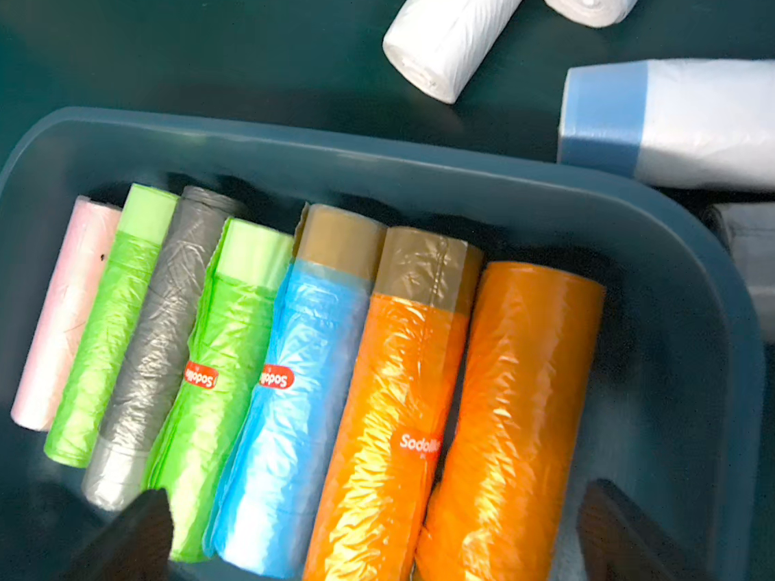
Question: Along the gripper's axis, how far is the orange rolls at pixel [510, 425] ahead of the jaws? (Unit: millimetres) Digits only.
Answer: 67

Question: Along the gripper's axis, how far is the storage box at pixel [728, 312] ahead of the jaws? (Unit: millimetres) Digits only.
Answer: 47

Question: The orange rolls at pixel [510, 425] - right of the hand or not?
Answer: yep

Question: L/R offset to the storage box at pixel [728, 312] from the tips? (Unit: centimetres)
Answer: right 9.8

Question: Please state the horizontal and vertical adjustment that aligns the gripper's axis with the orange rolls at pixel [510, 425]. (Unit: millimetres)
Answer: right 53 / down 40

